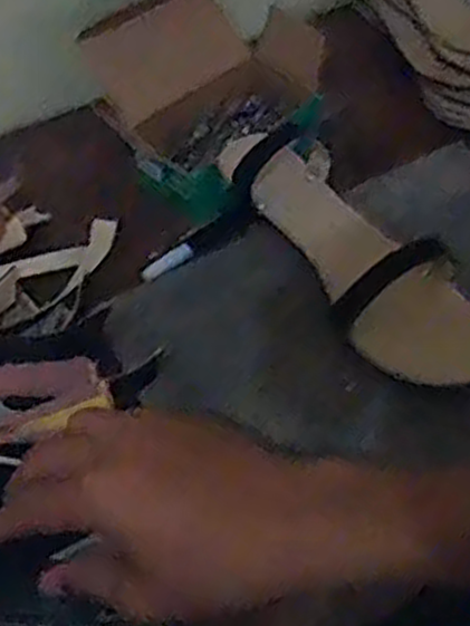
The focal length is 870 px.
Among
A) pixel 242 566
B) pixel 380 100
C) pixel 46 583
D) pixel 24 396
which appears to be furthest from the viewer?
pixel 380 100

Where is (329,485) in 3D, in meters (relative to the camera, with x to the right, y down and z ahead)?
(0.041, 0.074, 0.374)

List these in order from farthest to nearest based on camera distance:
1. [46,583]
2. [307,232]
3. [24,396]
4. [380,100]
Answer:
1. [380,100]
2. [307,232]
3. [24,396]
4. [46,583]

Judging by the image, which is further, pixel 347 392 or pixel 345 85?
pixel 345 85

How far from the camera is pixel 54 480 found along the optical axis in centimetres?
39.0

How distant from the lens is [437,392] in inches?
19.22

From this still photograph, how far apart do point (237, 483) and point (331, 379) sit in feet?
0.49

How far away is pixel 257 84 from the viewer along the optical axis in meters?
0.64

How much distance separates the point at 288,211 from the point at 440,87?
0.602ft

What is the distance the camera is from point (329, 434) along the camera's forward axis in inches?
19.10

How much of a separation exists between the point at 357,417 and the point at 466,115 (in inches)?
11.27

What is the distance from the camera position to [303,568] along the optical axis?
356 millimetres

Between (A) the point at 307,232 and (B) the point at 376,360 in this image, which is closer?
(B) the point at 376,360

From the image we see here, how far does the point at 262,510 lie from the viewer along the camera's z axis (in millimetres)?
361

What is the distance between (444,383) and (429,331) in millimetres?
34

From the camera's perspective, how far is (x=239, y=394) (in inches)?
20.23

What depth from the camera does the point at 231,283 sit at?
561 mm

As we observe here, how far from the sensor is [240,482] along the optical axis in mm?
367

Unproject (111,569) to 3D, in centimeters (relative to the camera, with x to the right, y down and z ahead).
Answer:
(-5.2, 10.9, 37.7)

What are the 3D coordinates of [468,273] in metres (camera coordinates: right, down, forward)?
(0.146, -0.024, 0.537)

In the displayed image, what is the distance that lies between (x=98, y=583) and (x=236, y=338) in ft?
0.62

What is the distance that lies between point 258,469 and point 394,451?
0.414 ft

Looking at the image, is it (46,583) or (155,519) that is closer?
(155,519)
